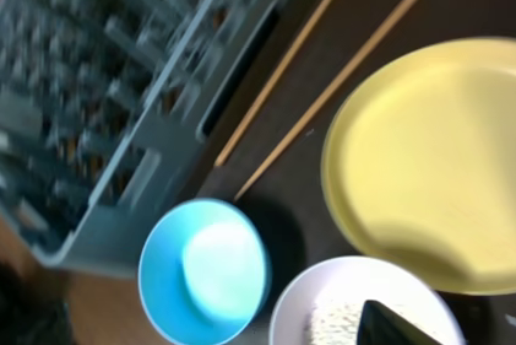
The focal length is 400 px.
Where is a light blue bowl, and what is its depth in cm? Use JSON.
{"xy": [204, 259], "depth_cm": 37.8}
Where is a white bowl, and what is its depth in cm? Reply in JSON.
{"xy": [364, 278], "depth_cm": 27.7}
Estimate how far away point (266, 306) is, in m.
0.341
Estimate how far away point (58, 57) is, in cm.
54.7
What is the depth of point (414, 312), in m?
0.260
